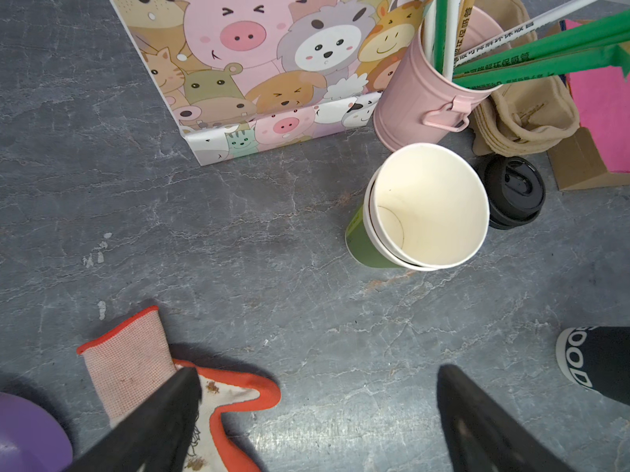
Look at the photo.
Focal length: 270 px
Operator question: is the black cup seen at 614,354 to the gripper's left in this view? no
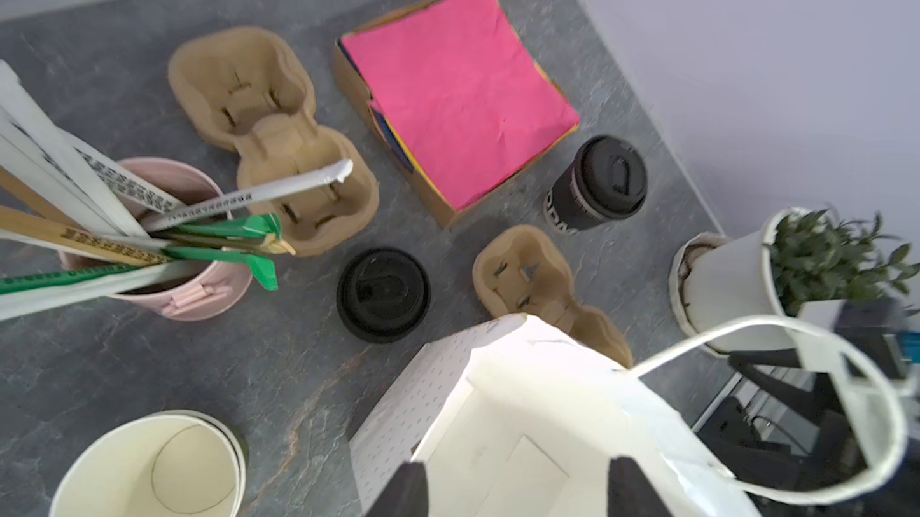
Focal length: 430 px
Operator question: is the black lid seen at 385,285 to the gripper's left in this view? yes
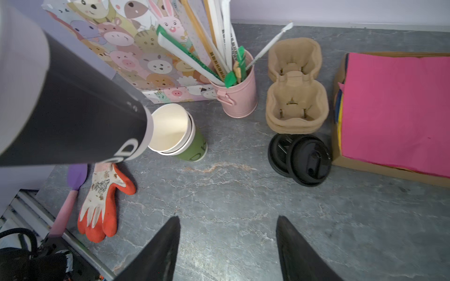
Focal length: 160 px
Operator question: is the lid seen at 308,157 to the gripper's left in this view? no
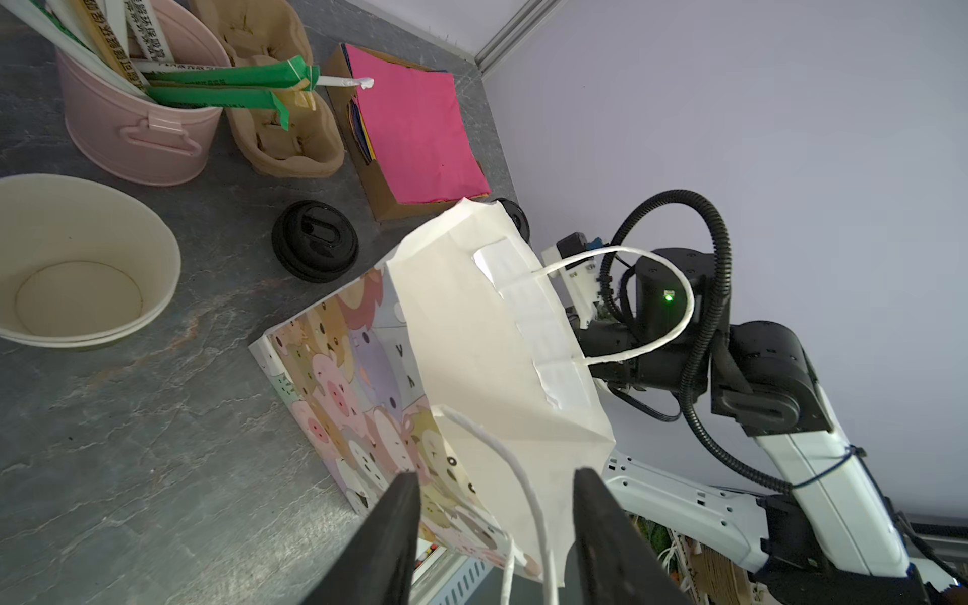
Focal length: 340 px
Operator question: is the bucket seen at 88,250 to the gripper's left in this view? yes
